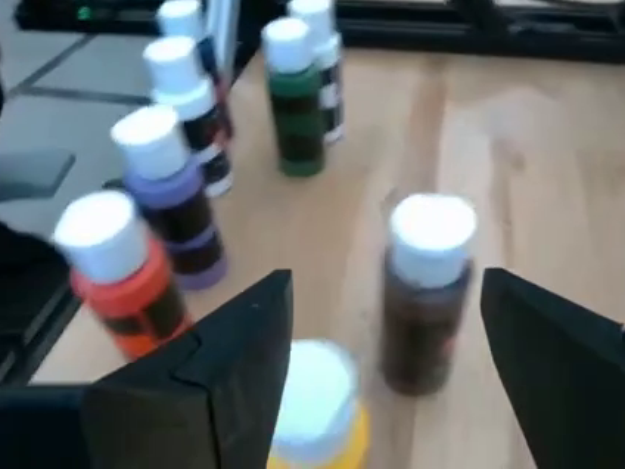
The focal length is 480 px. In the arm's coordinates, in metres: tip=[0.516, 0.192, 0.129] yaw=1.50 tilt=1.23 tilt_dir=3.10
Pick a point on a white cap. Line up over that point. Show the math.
White cap: pixel (99, 235)
Going straight down, the gripper lands: below the picture
Gap right in the picture ≈ -0.092 m
Gap up in the picture ≈ 0.044 m
Picture right, in the arm's axes = (cos(yaw), sin(yaw)) = (cos(1.50), sin(1.50)) = (0.071, 0.997)
Picture up, in the arm's axes = (-sin(yaw), cos(yaw)) = (-0.997, 0.071)
Move = gap right × picture right + gap up × picture up = -0.092 × (0.071, 0.997) + 0.044 × (-0.997, 0.071) = (-0.050, -0.089) m
Target = tip + move = (0.516, 0.192) + (-0.050, -0.089) = (0.466, 0.103) m
Distance to move = √((-0.050)² + (-0.089)²) = 0.102 m
Lined up before moving (within 0.02 m)? 0.102 ≥ 0.02, so no
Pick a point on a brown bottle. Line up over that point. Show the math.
Brown bottle: pixel (428, 261)
Going straight down, the gripper lands: below the picture
Gap right in the picture ≈ 0.016 m
Gap up in the picture ≈ 0.034 m
Picture right, in the arm's axes = (cos(yaw), sin(yaw)) = (cos(1.50), sin(1.50)) = (0.071, 0.997)
Picture up, in the arm's axes = (-sin(yaw), cos(yaw)) = (-0.997, 0.071)
Move = gap right × picture right + gap up × picture up = 0.016 × (0.071, 0.997) + 0.034 × (-0.997, 0.071) = (-0.033, 0.018) m
Target = tip + move = (0.516, 0.192) + (-0.033, 0.018) = (0.483, 0.210) m
Distance to move = √((-0.033)² + 0.018²) = 0.038 m
Lined up before moving (within 0.02 m)? 0.038 ≥ 0.02, so no
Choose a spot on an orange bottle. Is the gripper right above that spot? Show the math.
Orange bottle: pixel (123, 276)
Going straight down, the gripper lands: below the picture
Gap right in the picture ≈ -0.090 m
Gap up in the picture ≈ 0.042 m
Picture right, in the arm's axes = (cos(yaw), sin(yaw)) = (cos(1.50), sin(1.50)) = (0.071, 0.997)
Picture up, in the arm's axes = (-sin(yaw), cos(yaw)) = (-0.997, 0.071)
Move = gap right × picture right + gap up × picture up = -0.090 × (0.071, 0.997) + 0.042 × (-0.997, 0.071) = (-0.048, -0.087) m
Target = tip + move = (0.516, 0.192) + (-0.048, -0.087) = (0.468, 0.105) m
Distance to move = √((-0.048)² + (-0.087)²) = 0.099 m
Lined up (within 0.02 m)? 0.099 ≥ 0.02, so no
